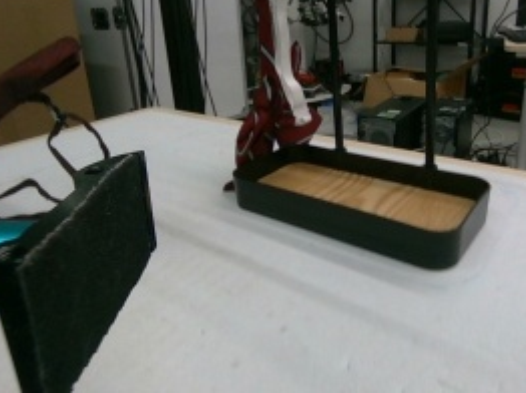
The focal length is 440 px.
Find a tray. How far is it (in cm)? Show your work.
Position in the image: (402, 209)
Opposite edges: (232, 177), (478, 228)
Apparent span = √((478 − 232)² + (228 − 177)²) = 251 px
Physical span ≈ 19.5 cm
Distance from the camera = focal length × physical span / apparent span = 440 × 19.5 / 251 = 34.2 cm
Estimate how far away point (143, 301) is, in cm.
26.8
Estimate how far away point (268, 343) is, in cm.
23.1
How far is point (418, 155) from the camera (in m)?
0.50
